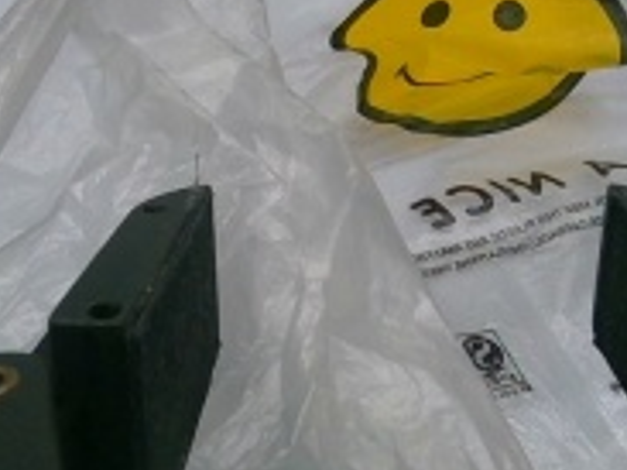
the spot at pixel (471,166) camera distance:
26cm
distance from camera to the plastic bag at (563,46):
27cm
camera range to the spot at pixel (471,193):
25cm
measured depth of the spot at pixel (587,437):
19cm
